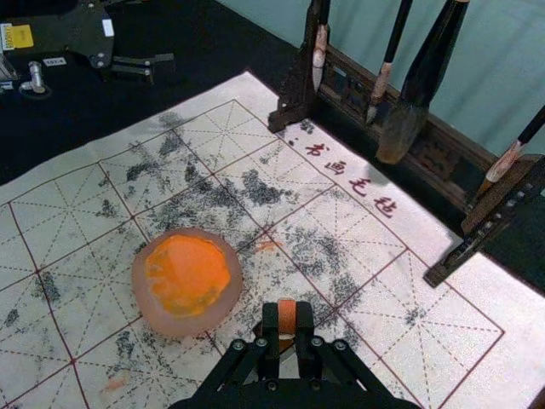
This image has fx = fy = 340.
camera depth of the spot at pixel (80, 204) = 0.36 meters
depth reading for the spot at pixel (271, 312) = 0.15 meters
the spot at pixel (305, 169) depth beyond the spot at pixel (489, 195) = 0.12 meters
